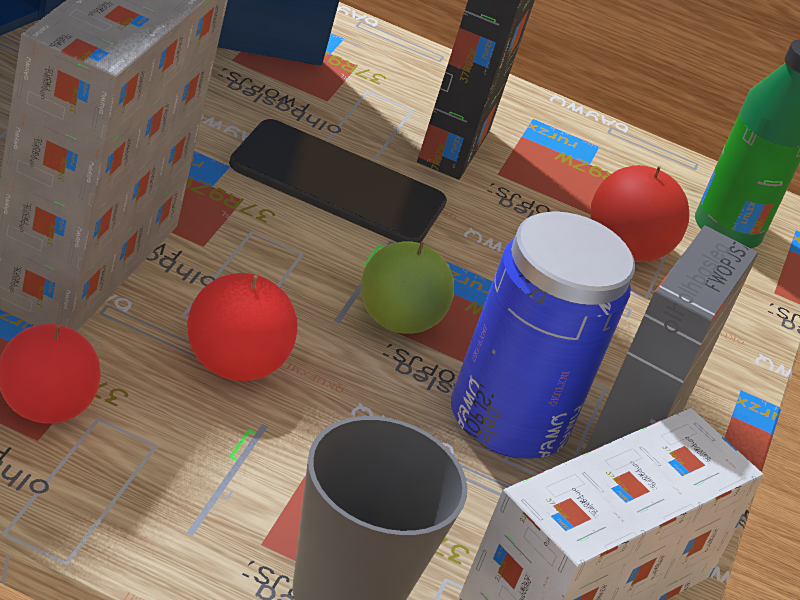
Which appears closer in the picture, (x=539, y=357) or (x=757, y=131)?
(x=539, y=357)

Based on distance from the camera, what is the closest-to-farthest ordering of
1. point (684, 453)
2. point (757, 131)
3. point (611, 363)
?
point (684, 453) → point (611, 363) → point (757, 131)

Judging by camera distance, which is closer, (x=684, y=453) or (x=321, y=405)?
(x=684, y=453)

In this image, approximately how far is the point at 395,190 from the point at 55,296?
0.324m

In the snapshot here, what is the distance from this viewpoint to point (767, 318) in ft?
4.580

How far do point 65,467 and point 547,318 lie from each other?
0.306 meters

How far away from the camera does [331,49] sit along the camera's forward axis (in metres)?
1.537

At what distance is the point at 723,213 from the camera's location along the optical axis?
144.6cm

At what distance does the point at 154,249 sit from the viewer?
1270 millimetres

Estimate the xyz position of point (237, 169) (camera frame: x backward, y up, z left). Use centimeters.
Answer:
(-136.4, 9.8, 12.2)

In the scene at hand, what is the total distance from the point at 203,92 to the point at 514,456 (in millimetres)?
319

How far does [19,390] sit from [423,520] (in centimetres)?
25.2

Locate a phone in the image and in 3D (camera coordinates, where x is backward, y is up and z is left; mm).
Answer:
[338,181], at (-1377, 90, 46)

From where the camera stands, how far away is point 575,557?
1006 mm

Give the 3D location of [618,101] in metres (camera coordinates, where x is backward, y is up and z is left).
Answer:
(-1.915, 0.209, -0.230)

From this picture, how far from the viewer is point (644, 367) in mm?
1128

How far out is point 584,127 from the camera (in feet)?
5.066

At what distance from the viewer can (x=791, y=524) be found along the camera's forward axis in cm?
241.5
